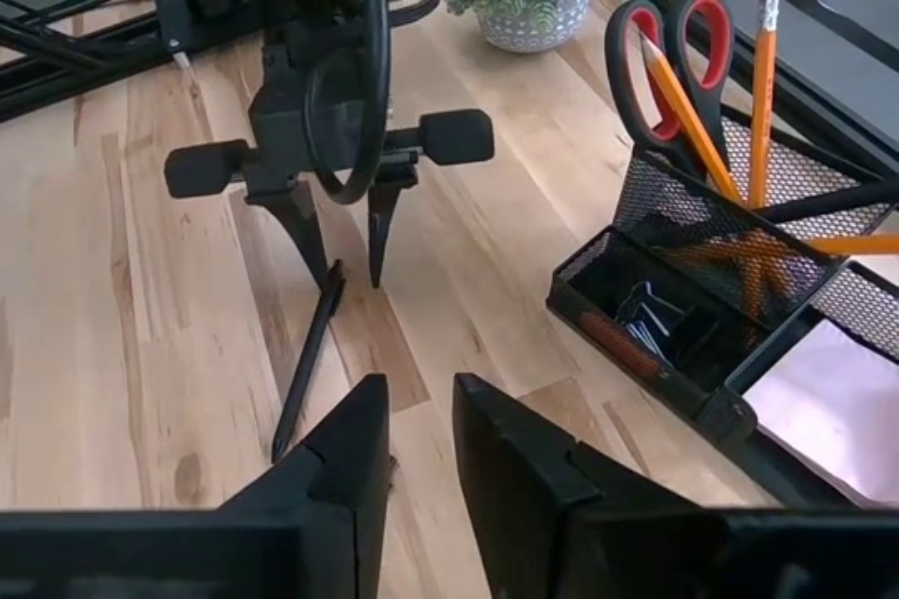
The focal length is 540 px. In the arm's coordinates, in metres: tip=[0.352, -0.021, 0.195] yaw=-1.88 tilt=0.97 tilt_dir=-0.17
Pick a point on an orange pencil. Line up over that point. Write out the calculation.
Orange pencil: at (753, 200)
Where the gripper would land: (480, 558)
Offset right in the image ~ 0.149 m
Offset up in the image ~ 0.139 m
Image right, in the arm's axes = (cos(yaw), sin(yaw)) = (cos(-1.88), sin(-1.88)) = (-0.304, -0.953)
Image up, in the arm's axes = (-sin(yaw), cos(yaw)) = (0.953, -0.304)
Move = offset right * image right + offset up * image up = 0.149 * (-0.304, -0.953) + 0.139 * (0.953, -0.304) = (0.087, -0.184) m
Goal = tip + move = (0.352, -0.021) + (0.087, -0.184) = (0.439, -0.205) m
Distance to move = sqrt(0.087**2 + (-0.184)**2) = 0.204 m
Lined up to begin with (within 0.02 m)? 0.204 >= 0.02, so no
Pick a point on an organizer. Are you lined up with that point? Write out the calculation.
Organizer: at (675, 247)
Where the gripper would land: (480, 558)
Offset right in the image ~ 0.123 m
Offset up in the image ~ 0.144 m
Image right, in the arm's axes = (cos(yaw), sin(yaw)) = (cos(-1.88), sin(-1.88)) = (-0.304, -0.953)
Image up, in the arm's axes = (-sin(yaw), cos(yaw)) = (0.953, -0.304)
Move = offset right * image right + offset up * image up = 0.123 * (-0.304, -0.953) + 0.144 * (0.953, -0.304) = (0.100, -0.161) m
Goal = tip + move = (0.352, -0.021) + (0.100, -0.161) = (0.452, -0.182) m
Distance to move = sqrt(0.100**2 + (-0.161)**2) = 0.190 m
Lined up (within 0.02 m)? 0.190 >= 0.02, so no
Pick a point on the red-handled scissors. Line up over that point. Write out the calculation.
Red-handled scissors: at (660, 138)
Where the gripper would land: (480, 558)
Offset right in the image ~ 0.109 m
Offset up in the image ~ 0.167 m
Image right, in the arm's axes = (cos(yaw), sin(yaw)) = (cos(-1.88), sin(-1.88)) = (-0.304, -0.953)
Image up, in the arm's axes = (-sin(yaw), cos(yaw)) = (0.953, -0.304)
Move = offset right * image right + offset up * image up = 0.109 * (-0.304, -0.953) + 0.167 * (0.953, -0.304) = (0.126, -0.155) m
Goal = tip + move = (0.352, -0.021) + (0.126, -0.155) = (0.478, -0.176) m
Distance to move = sqrt(0.126**2 + (-0.155)**2) = 0.200 m
Lined up to begin with (within 0.02 m)? 0.200 >= 0.02, so no
